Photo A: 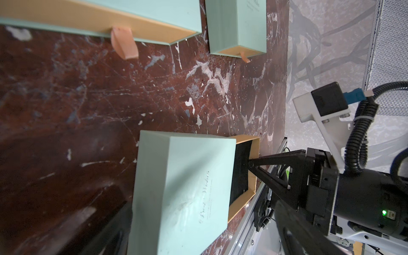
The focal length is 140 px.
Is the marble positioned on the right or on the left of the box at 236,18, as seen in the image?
left
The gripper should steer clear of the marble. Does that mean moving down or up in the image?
down
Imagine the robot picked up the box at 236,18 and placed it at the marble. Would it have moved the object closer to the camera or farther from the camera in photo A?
closer
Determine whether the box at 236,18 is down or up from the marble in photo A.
up
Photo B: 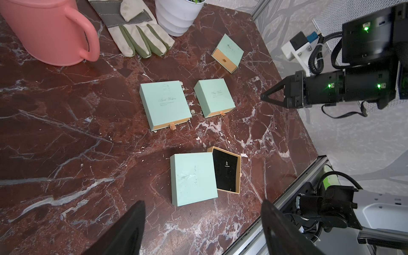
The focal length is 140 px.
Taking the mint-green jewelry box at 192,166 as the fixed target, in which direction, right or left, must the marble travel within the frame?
right
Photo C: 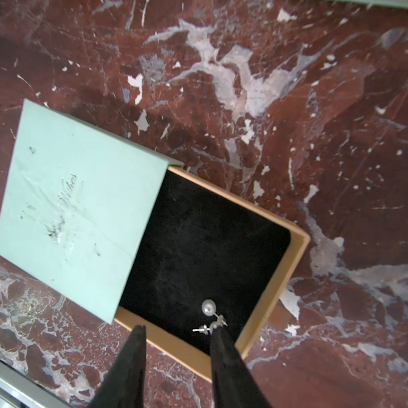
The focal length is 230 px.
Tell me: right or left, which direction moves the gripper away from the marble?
left
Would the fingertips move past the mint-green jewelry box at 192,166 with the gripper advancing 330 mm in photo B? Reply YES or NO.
YES
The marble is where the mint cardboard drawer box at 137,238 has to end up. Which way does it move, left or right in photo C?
right
